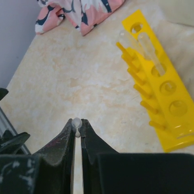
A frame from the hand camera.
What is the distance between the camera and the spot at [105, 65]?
441 mm
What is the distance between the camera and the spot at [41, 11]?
630 mm
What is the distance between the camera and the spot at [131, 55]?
383 mm
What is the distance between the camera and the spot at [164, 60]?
264 mm
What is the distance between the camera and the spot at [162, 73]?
263 mm
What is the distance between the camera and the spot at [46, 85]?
546 mm
